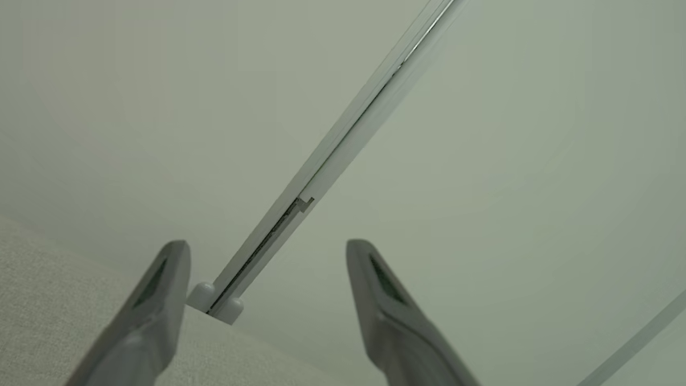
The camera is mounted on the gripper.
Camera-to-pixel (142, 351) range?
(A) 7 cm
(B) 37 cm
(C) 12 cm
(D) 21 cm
(A) 7 cm
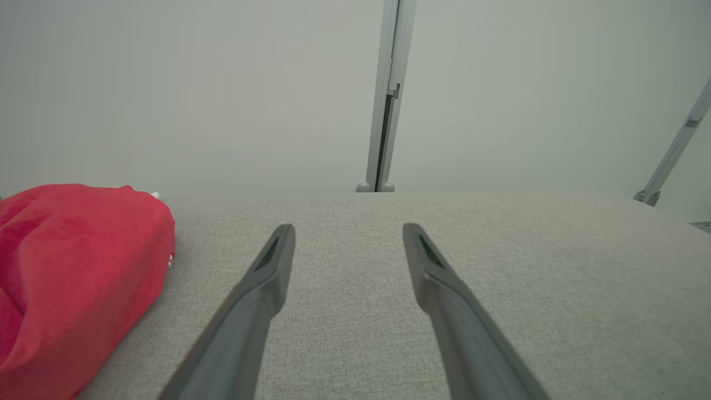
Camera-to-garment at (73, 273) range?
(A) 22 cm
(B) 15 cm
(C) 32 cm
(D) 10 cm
(B) 15 cm
